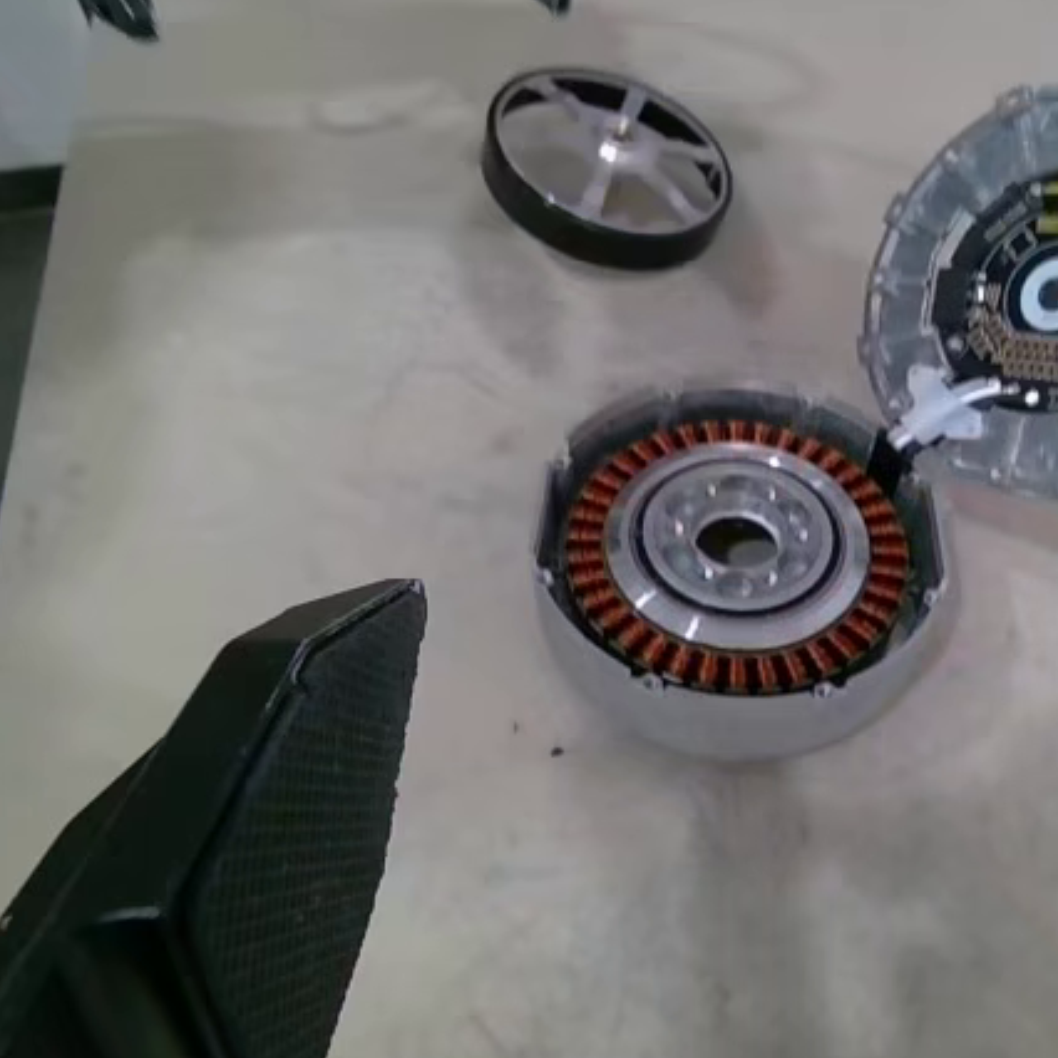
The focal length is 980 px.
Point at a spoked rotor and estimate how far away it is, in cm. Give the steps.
Location: (612, 167)
Edges: (486, 138), (729, 199)
Span in the image = √((729 - 486)² + (199 - 138)²) = 251 px
Physical span ≈ 8.1 cm
Distance = focal length · physical span / span in the image = 980 · 8.1 / 251 = 31.6 cm
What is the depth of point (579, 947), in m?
0.186
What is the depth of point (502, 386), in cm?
28.1
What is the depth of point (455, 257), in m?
0.317
